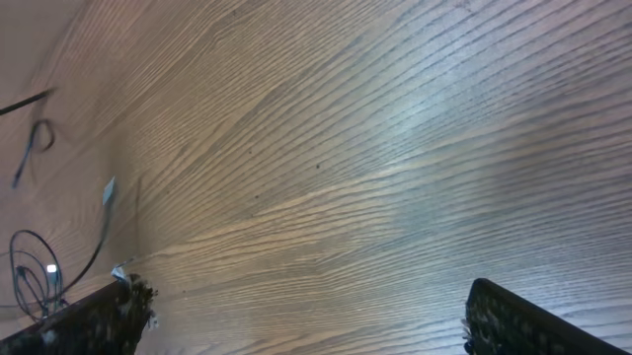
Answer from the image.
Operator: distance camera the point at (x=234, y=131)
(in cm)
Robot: approximately 38.5 centimetres
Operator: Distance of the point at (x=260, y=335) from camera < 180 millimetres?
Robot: nope
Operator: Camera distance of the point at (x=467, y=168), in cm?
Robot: approximately 27.8 centimetres
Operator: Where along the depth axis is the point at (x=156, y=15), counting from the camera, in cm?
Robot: approximately 40.3 centimetres
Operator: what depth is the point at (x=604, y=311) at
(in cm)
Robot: approximately 25.4 centimetres
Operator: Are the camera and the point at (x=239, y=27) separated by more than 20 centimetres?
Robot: yep
